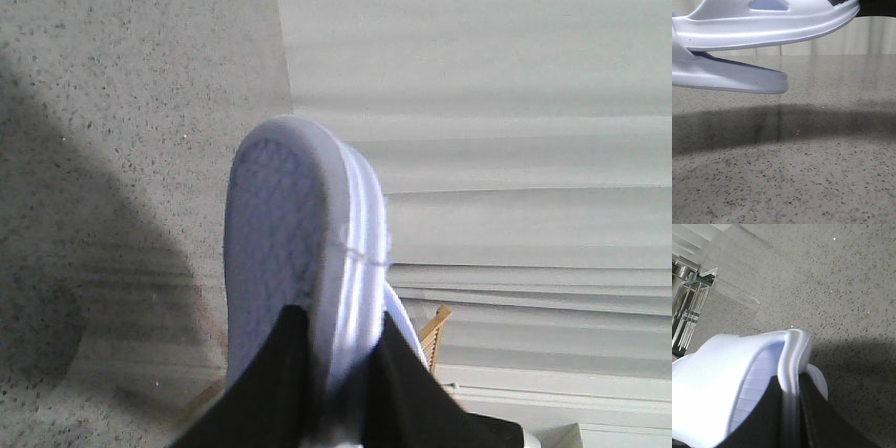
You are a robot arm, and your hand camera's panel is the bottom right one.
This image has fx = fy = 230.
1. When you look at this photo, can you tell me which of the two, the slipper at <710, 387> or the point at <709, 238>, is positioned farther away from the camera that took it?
the point at <709, 238>
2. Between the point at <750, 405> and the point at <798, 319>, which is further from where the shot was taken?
the point at <798, 319>
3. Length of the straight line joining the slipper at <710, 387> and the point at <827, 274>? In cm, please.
around 25.8 centimeters
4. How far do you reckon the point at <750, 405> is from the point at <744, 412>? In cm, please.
around 0.6 centimeters
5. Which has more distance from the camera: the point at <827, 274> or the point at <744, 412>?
the point at <827, 274>
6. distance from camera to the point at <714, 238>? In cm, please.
around 101.7 centimeters
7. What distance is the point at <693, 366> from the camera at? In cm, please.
around 16.7 centimeters
